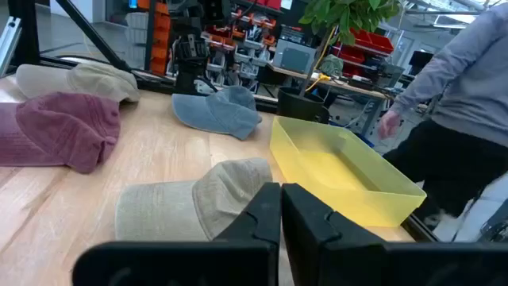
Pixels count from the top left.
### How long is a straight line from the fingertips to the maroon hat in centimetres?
34.5

